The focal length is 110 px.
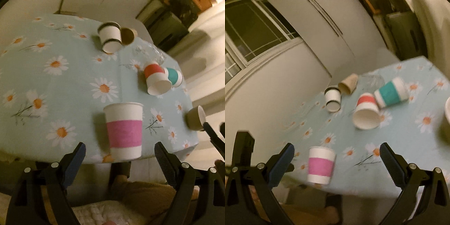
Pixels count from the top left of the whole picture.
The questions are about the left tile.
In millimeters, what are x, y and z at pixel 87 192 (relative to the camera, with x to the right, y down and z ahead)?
(-154, 457, 477)

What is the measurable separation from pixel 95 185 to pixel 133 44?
73.7 cm

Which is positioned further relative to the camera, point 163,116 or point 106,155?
point 163,116

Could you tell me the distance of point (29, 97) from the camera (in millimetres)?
163

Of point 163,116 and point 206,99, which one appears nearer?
point 163,116

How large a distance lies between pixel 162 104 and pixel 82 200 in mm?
644

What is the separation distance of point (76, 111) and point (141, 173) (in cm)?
68.8

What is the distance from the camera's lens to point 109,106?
0.571ft

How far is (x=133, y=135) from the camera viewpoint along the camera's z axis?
163 mm

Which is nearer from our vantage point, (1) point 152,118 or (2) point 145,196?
(1) point 152,118

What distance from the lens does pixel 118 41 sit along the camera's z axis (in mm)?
245

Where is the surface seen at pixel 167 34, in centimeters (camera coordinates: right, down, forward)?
(54.8, -82.9, 78.8)

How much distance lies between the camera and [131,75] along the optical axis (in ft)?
0.96

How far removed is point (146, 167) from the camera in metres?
0.69

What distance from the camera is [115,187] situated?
476 mm

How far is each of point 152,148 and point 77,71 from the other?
0.846 ft

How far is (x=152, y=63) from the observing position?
11.07 inches
